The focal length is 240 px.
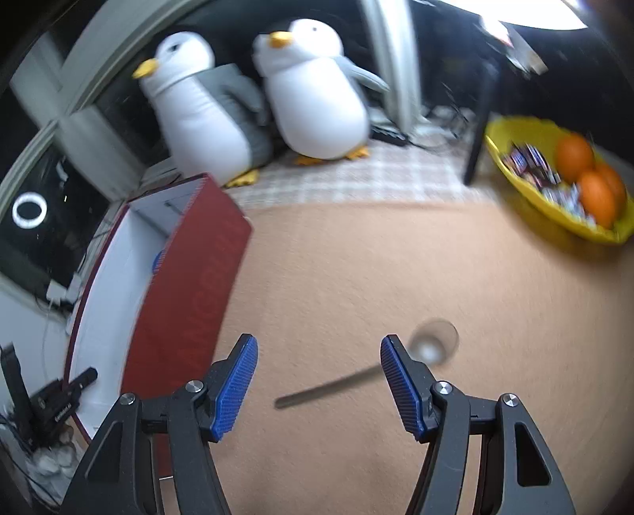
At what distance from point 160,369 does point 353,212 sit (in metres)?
0.252

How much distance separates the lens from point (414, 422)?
64mm

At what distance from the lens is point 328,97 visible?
0.231 metres

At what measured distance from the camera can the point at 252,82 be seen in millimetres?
250

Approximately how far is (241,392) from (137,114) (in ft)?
2.129

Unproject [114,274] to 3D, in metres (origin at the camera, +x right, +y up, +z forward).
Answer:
(-0.294, 0.001, 0.262)

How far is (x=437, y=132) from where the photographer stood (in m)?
0.292

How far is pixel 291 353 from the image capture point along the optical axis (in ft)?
0.701

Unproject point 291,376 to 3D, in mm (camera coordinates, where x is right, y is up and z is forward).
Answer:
(-24, -90, 203)

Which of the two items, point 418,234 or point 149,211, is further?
point 149,211

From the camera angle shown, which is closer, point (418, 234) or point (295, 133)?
point (418, 234)

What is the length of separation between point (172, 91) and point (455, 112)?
1.249 feet

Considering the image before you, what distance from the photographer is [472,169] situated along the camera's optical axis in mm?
226

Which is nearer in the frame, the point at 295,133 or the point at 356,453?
the point at 356,453

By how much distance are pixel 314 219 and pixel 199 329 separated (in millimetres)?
173

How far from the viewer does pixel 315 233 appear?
267mm

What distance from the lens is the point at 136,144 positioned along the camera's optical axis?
469mm
